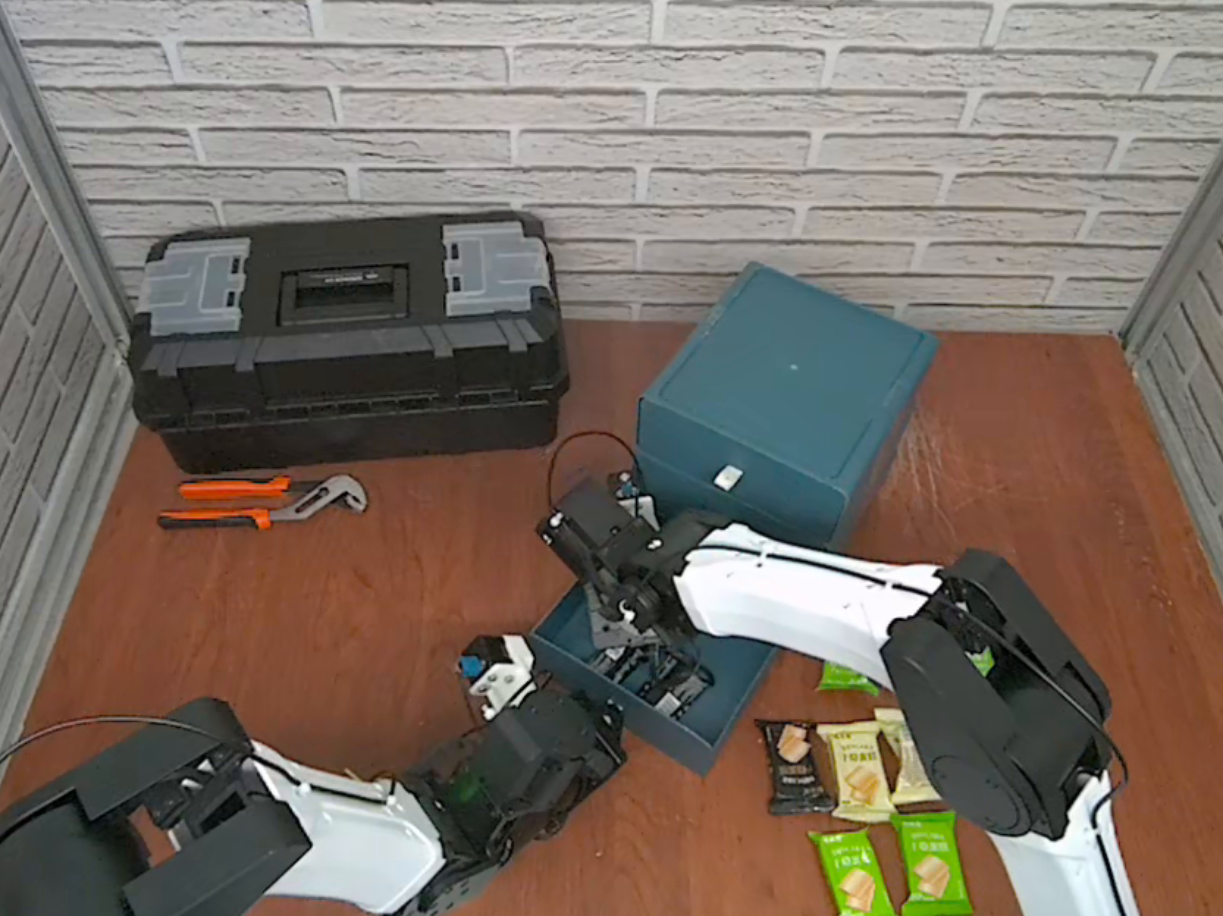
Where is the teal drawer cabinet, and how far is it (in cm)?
(786, 401), 87.8 cm
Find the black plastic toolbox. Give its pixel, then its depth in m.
(323, 341), 0.987 m
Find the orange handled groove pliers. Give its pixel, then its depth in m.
(281, 496), 1.073 m
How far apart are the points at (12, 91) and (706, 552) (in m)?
0.80
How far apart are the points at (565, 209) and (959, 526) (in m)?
0.52
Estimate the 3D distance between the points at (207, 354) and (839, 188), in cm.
66.3
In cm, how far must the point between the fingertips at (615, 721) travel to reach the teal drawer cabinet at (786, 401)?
30.6
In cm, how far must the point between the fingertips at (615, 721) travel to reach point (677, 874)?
12.9
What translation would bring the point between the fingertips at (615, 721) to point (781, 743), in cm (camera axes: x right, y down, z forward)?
14.2, 2.0, 0.5
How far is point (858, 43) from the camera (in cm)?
99.6
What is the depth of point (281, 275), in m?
1.03
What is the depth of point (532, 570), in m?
1.04
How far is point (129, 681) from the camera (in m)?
0.96
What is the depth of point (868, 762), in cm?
89.9
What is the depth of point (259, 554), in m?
1.04
